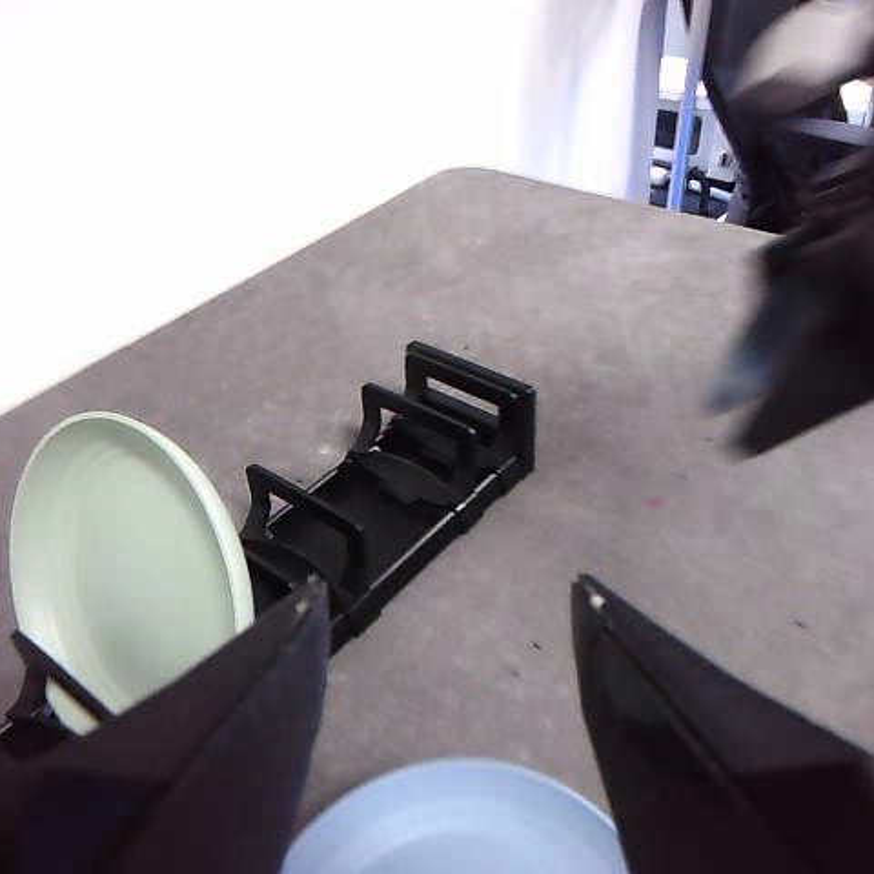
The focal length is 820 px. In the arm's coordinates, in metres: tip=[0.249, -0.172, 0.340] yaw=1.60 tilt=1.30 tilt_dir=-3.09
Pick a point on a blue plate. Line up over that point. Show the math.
Blue plate: at (465, 829)
Spot straight below the gripper: below the image
Offset right in the image ≈ -0.019 m
Offset up in the image ≈ 0.136 m
Image right, in the arm's axes = (cos(yaw), sin(yaw)) = (cos(1.60), sin(1.60)) = (-0.029, 1.000)
Image up, in the arm's axes = (-sin(yaw), cos(yaw)) = (-1.000, -0.029)
Move = offset right × image right + offset up × image up = -0.019 × (-0.029, 1.000) + 0.136 × (-1.000, -0.029) = (-0.135, -0.023) m
New position = tip + move = (0.249, -0.172) + (-0.135, -0.023) = (0.114, -0.195) m
Distance to move = √((-0.135)² + (-0.023)²) = 0.137 m
Lined up before the move (within 0.02 m)? 0.137 ≥ 0.02, so no
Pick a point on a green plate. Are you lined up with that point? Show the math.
Green plate: at (119, 556)
Spot straight below the gripper: below the image
Offset right in the image ≈ -0.206 m
Offset up in the image ≈ 0.249 m
Image right, in the arm's axes = (cos(yaw), sin(yaw)) = (cos(1.60), sin(1.60)) = (-0.029, 1.000)
Image up, in the arm's axes = (-sin(yaw), cos(yaw)) = (-1.000, -0.029)
Move = offset right × image right + offset up × image up = -0.206 × (-0.029, 1.000) + 0.249 × (-1.000, -0.029) = (-0.243, -0.213) m
New position = tip + move = (0.249, -0.172) + (-0.243, -0.213) = (0.006, -0.385) m
Distance to move = √((-0.243)² + (-0.213)²) = 0.323 m
Lined up (within 0.02 m)? 0.323 ≥ 0.02, so no
